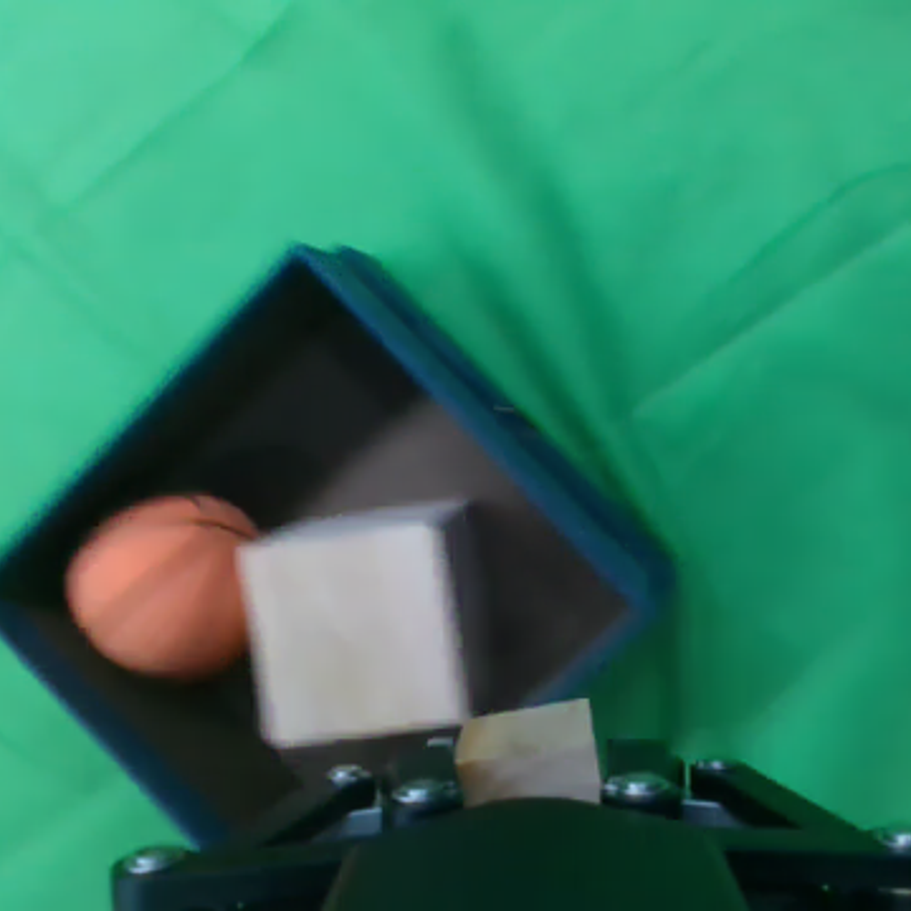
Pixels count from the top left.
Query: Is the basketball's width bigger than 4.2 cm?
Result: Yes
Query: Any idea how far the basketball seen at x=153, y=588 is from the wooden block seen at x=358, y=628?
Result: 6.4 cm
